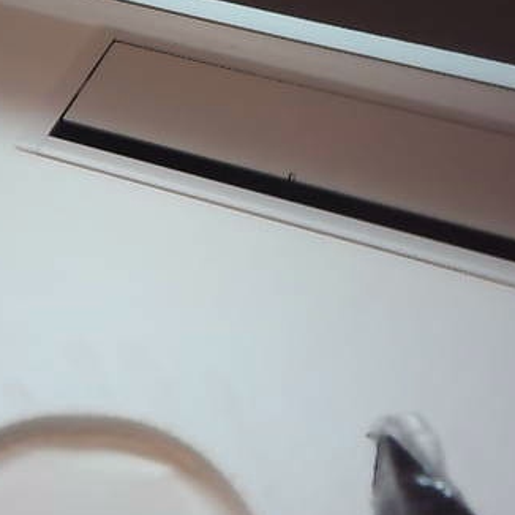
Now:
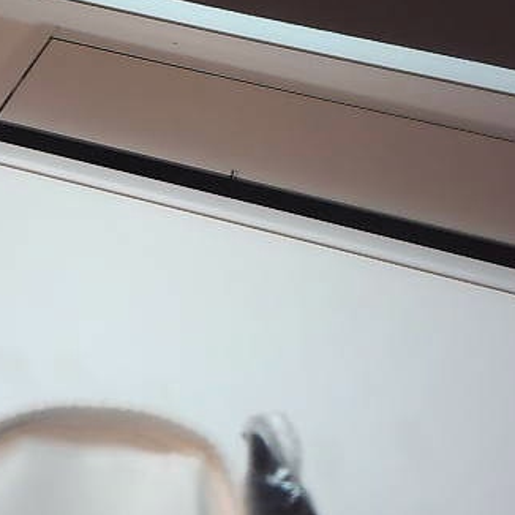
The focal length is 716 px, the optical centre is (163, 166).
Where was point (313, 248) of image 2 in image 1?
[356, 248]
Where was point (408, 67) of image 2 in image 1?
[438, 67]
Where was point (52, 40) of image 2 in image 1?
[115, 43]
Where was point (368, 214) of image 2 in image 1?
[406, 213]
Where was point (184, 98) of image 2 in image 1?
[232, 100]
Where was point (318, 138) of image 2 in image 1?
[358, 140]
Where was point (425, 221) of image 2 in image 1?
[458, 221]
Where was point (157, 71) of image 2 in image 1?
[206, 73]
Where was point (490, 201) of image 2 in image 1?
out of view
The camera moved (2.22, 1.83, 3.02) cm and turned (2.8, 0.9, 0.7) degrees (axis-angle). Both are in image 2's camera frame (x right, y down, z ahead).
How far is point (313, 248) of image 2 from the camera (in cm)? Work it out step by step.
Match in image 1: (356, 248)
Lens distortion: small
Without the rotation = (356, 248) rotated by (-2.8, -0.9, -0.7) degrees = (346, 281)
Shift in x = 346 - 313 = 33 px
Pixels from centre = 346 - 163 = 183 px
Depth = (focal length * move right - pixels from centre * move ahead) / shift = (716 * 2.22 - 183 * 3.02) / 33 = (1589.52 - 552.66) / 33 = 1036.86 / 33 = 31.4 cm
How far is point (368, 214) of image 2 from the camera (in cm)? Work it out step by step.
Match in image 1: (406, 213)
Lens distortion: small
Without the rotation = (406, 213) rotated by (-2.8, -0.9, -0.7) degrees = (395, 245)
Shift in y = 245 - 214 = 31 px
Pixels from centre = 245 - 166 = 79 px
Depth = (focal length * move down - pixels from centre * move ahead) / shift = (716 * 1.83 - 79 * 3.02) / 31 = (1310.28 - 238.58) / 31 = 1071.7 / 31 = 34.6 cm
